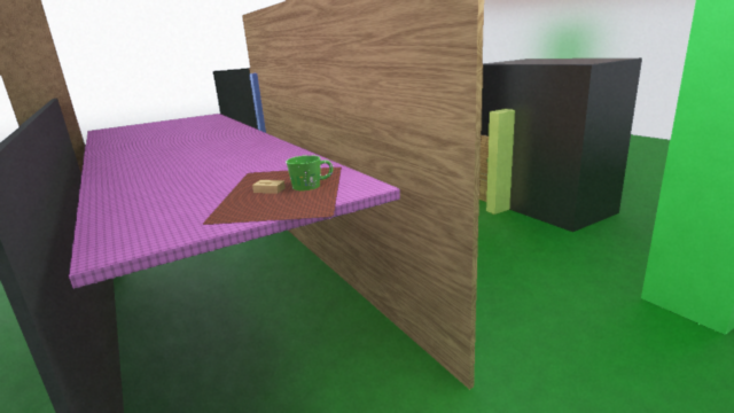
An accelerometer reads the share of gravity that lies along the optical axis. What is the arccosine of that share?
69°.
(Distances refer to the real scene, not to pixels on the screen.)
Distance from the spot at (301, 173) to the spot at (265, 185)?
10.0 cm.
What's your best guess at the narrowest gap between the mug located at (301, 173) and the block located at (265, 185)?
1.7 cm.
